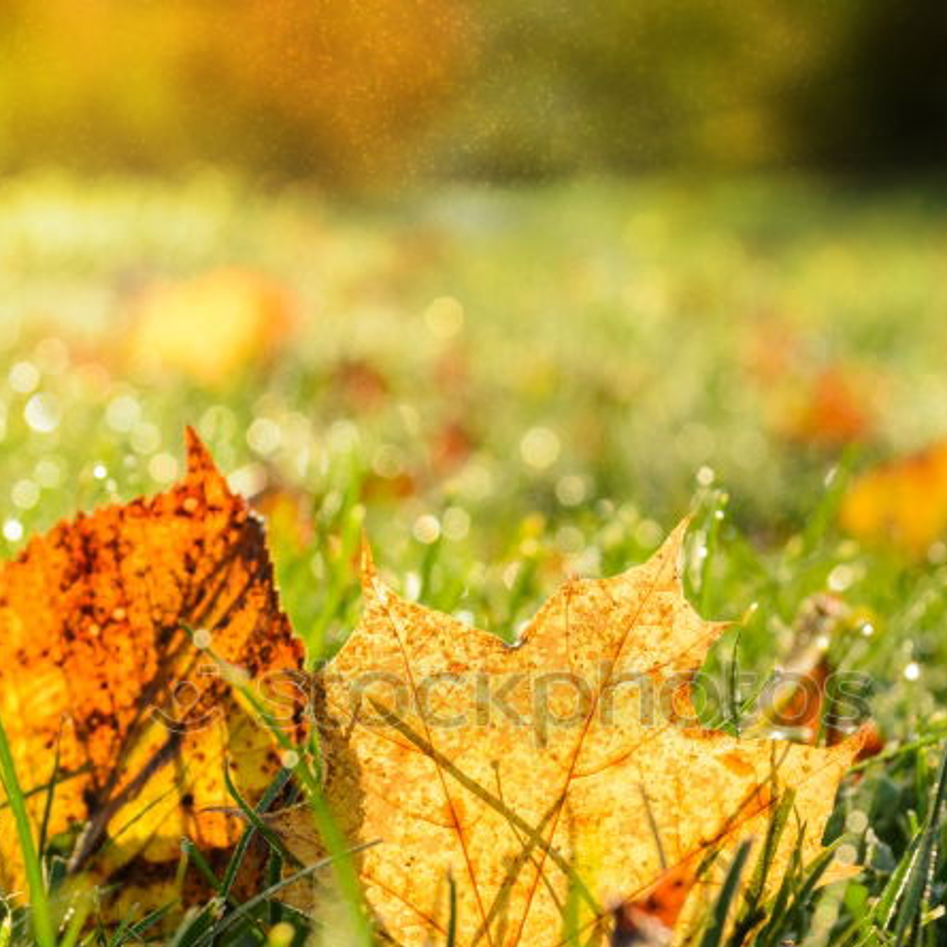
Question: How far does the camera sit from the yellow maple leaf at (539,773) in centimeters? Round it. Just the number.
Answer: 38

